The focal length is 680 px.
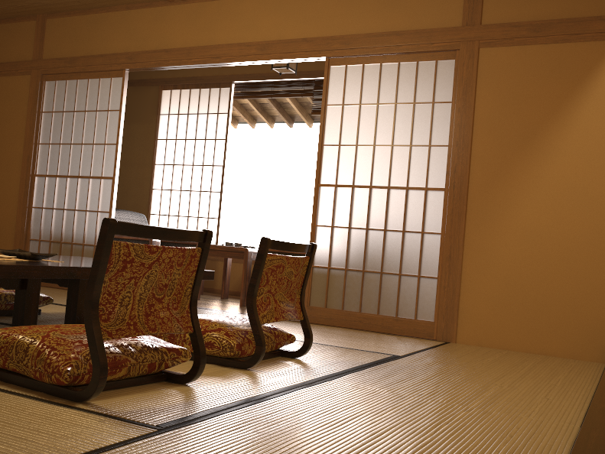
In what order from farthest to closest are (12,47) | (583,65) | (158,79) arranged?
(158,79) > (12,47) > (583,65)

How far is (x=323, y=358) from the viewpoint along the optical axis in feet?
10.7

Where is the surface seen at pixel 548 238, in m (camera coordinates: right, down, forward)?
(1.52, 0.07, 4.19)

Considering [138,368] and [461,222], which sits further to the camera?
[461,222]

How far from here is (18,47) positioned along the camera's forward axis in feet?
21.1

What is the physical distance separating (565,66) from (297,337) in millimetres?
2344

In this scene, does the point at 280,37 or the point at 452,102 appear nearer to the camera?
the point at 452,102

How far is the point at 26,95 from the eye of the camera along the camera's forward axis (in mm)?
6326

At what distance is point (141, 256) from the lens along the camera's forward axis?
6.84 ft

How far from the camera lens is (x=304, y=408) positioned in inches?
84.7

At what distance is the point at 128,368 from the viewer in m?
2.20

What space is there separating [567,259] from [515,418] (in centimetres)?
210

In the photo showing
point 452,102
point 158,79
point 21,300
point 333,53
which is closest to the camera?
point 21,300

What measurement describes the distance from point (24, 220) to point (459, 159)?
3.99 meters

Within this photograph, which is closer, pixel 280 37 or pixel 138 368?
pixel 138 368

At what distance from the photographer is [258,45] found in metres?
5.20

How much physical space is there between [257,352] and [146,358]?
22.6 inches

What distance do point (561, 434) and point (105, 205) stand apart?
23.9ft

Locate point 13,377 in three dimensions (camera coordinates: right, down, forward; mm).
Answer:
(-912, 474, 2130)

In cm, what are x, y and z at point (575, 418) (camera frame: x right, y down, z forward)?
(95, 67, 237)

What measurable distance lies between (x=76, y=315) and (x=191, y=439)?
1443 millimetres

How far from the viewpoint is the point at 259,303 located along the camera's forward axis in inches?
111

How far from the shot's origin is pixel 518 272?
4.25 m
